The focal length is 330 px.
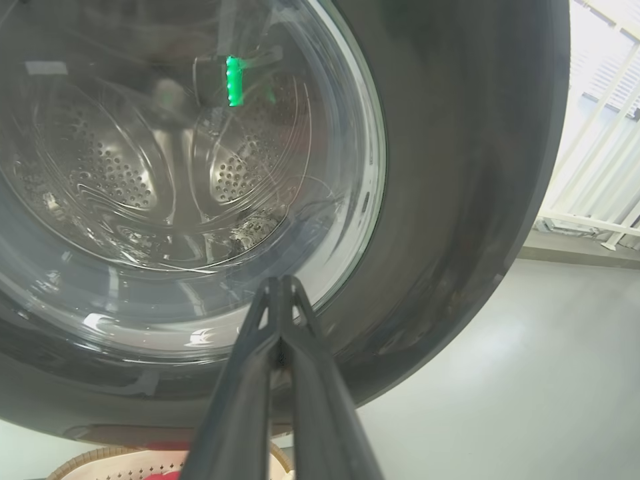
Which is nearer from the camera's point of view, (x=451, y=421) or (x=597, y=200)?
(x=451, y=421)

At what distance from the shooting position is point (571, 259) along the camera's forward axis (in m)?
1.86

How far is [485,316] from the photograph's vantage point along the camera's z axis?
1215mm

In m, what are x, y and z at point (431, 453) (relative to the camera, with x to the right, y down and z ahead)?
(0.235, 0.450, 0.679)

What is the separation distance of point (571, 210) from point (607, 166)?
0.28 meters

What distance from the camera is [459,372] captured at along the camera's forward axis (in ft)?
3.08

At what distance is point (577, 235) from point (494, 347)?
4.513 feet

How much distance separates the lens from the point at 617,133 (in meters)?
1.76

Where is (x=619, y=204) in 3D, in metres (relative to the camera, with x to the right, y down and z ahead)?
(1.721, -0.204, 1.999)

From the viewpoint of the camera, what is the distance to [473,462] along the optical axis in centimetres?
69.6

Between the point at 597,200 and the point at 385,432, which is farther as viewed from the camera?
the point at 597,200

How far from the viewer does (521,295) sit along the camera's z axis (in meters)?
1.45

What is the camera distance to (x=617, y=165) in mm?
1861

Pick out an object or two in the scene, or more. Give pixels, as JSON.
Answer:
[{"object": "perforated steel drum", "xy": [119, 180]}]

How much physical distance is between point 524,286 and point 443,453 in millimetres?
1083

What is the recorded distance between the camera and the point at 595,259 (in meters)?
1.92

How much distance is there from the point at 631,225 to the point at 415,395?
215.3 cm

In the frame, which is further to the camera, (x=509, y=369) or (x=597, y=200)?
(x=597, y=200)
